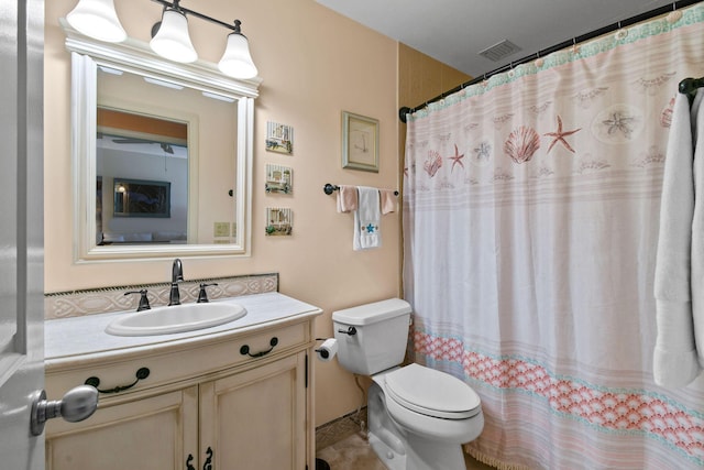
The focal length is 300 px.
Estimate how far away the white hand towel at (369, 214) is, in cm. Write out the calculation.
Endpoints: (367, 187), (366, 249)
Real size ≈ 37.1 cm
Apparent size = sqrt((367 - 366)^2 + (249 - 187)^2) = 62 px
Depth = focal length * real size / apparent size = 300 * 37.1 / 62 = 179.5 cm
